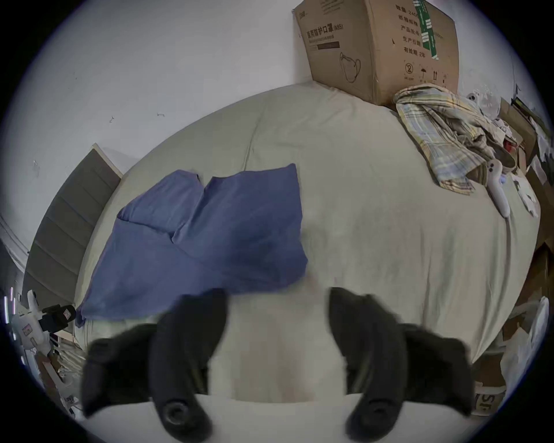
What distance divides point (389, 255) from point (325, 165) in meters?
0.170

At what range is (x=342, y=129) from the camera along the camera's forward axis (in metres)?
0.301

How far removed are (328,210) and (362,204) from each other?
1.84 inches

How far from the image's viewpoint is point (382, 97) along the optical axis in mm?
345

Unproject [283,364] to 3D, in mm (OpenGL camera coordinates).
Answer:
(6, -133, -115)

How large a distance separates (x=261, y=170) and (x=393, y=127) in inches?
12.62

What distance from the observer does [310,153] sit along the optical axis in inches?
10.86

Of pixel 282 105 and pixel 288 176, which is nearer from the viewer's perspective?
pixel 288 176

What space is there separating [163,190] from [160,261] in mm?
234

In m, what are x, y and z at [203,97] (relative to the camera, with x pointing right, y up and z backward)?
(-0.422, 0.713, -0.701)

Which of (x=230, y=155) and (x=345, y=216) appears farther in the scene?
(x=230, y=155)

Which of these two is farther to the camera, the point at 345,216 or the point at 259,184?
the point at 259,184

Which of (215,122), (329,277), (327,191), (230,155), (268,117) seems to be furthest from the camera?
(215,122)

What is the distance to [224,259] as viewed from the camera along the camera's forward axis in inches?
7.43

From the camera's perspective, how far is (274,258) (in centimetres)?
17.9

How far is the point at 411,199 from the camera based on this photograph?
0.567 ft

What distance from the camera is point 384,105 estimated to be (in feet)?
1.186

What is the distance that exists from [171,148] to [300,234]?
2.417 feet

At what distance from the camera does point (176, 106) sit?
2.255 ft

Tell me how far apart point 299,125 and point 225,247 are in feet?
1.094

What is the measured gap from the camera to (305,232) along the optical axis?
191 millimetres

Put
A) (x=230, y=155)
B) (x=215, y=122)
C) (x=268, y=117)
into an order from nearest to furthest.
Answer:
1. (x=230, y=155)
2. (x=268, y=117)
3. (x=215, y=122)

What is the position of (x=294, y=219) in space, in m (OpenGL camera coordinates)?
(0.022, 0.003, -0.205)
